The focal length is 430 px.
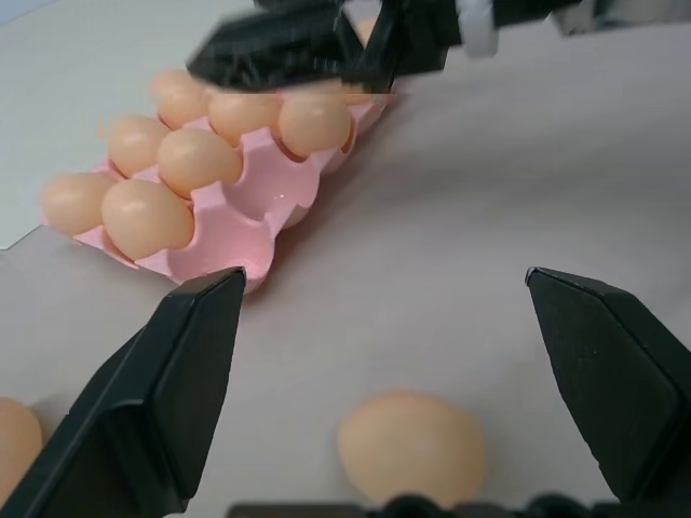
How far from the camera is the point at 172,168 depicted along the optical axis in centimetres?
21.1

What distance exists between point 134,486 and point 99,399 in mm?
14

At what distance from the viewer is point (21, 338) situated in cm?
21.1

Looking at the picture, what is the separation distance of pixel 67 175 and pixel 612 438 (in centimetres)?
25.2

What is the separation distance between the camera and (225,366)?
0.09m

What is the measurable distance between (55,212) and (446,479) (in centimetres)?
21.2

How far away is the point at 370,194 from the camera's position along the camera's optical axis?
9.59 inches

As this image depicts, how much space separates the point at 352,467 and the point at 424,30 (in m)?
0.15

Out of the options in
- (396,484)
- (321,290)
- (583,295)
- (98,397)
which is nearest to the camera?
(98,397)

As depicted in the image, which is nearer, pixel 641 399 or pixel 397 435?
pixel 641 399

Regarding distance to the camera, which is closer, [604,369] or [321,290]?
[604,369]

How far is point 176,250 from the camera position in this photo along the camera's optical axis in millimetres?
196

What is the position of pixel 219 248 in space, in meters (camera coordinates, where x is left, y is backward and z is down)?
(0.060, -0.205, -0.006)

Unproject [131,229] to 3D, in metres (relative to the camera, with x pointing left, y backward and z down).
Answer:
(0.098, -0.193, -0.014)

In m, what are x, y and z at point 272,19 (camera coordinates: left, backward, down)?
(0.025, -0.144, -0.083)

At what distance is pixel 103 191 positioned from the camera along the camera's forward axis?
0.22 m

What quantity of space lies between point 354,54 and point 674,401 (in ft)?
0.43

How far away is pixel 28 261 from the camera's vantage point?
24.7 centimetres

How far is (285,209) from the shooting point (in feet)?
0.67

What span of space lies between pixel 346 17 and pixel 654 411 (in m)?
0.14

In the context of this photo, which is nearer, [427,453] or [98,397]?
[98,397]

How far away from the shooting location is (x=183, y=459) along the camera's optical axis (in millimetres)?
66

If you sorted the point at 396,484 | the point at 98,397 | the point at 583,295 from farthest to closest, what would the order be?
the point at 396,484 → the point at 583,295 → the point at 98,397
